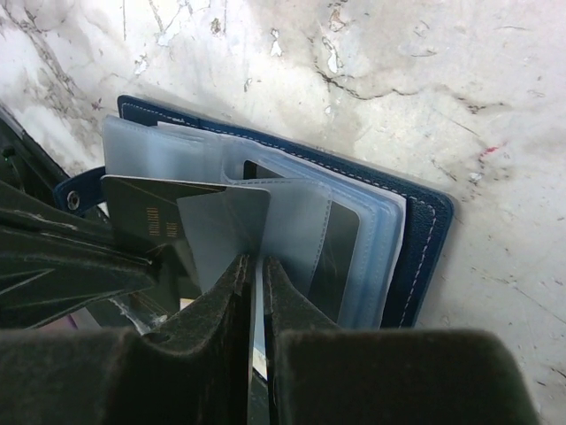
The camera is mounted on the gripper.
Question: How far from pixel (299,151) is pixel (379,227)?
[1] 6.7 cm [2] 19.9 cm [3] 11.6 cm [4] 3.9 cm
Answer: [4]

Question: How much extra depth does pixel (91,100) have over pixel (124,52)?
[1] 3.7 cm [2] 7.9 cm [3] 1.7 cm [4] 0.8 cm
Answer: [1]

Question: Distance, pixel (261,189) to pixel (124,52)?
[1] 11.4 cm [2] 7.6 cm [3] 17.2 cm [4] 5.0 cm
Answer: [1]

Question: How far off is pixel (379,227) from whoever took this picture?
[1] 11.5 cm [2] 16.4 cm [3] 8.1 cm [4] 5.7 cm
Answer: [1]

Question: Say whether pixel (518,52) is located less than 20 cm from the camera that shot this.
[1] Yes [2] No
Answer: [1]

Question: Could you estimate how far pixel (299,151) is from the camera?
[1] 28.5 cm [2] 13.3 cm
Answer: [2]

